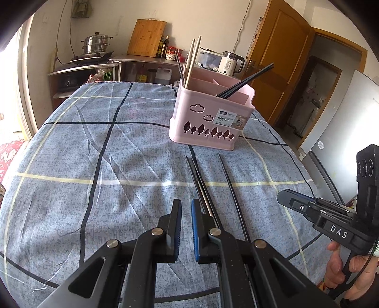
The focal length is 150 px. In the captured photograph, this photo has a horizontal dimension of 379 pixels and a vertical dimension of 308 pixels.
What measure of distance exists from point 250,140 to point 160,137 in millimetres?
246

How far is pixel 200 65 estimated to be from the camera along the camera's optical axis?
122.8cm

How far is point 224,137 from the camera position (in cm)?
29.5

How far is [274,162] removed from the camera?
0.325 m

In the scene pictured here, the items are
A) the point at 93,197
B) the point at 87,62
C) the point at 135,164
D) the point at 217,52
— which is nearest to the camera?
the point at 93,197

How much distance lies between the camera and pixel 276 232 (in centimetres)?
19.4

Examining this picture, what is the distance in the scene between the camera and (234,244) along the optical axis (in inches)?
2.64

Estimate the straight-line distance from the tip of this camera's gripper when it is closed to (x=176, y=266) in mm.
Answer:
80

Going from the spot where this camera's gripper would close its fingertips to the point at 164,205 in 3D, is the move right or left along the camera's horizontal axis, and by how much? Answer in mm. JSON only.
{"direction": "left", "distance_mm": 30}

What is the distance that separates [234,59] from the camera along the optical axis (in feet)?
3.192

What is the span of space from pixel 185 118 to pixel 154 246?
22.7 cm

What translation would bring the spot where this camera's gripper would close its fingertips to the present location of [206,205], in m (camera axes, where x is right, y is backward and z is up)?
(0.027, -0.071, -0.022)

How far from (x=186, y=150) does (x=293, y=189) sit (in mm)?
273

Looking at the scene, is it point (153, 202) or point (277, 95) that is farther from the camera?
point (277, 95)

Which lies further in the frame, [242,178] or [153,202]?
[242,178]

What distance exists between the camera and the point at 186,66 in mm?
218

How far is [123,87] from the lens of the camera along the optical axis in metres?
0.422

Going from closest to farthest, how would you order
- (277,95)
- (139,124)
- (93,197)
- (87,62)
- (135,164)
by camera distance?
1. (93,197)
2. (135,164)
3. (139,124)
4. (87,62)
5. (277,95)

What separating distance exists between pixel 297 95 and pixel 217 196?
3386 millimetres

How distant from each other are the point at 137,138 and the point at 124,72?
49.13 inches

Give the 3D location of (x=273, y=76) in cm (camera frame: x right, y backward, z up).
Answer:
(94.0, -118.1, 98.3)

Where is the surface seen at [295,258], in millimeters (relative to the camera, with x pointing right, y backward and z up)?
(185, -160, -160)

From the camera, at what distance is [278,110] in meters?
1.541

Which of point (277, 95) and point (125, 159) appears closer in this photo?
point (125, 159)

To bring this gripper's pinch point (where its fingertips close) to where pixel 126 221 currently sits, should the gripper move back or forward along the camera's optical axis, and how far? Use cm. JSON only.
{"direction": "forward", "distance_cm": 2.6}

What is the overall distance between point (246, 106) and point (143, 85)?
40.1cm

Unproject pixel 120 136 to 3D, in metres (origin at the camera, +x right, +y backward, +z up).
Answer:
(-0.129, -0.255, 0.056)
